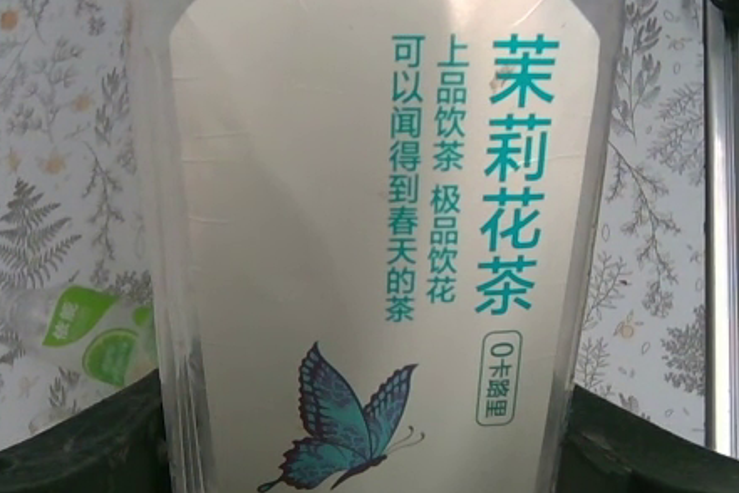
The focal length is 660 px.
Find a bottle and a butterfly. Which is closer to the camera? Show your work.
Bottle: pixel (98, 336), depth ≈ 43.8 cm
Butterfly: pixel (351, 438), depth ≈ 7.9 cm
Compare the depths: 7.9 < 43.8
Answer: butterfly
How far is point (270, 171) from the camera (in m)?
0.07
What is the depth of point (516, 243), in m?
0.07
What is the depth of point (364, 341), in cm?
7.3
